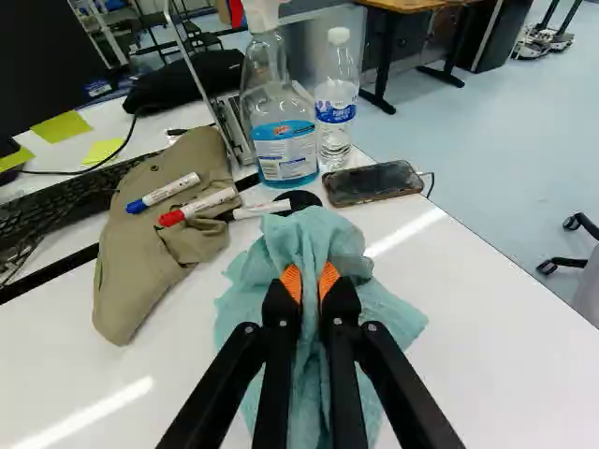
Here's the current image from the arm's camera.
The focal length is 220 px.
Input: To get to the phone, must the khaki cap located at (140,271) move right or left in the picture?
Output: Right.
Input: Horizontally, relative to the khaki cap located at (140,271), is the spray bottle left or right in the picture?
Output: Right.
Input: Quick one: the khaki cap located at (140,271) wider than 5.1 inches? True or false?
Output: True.
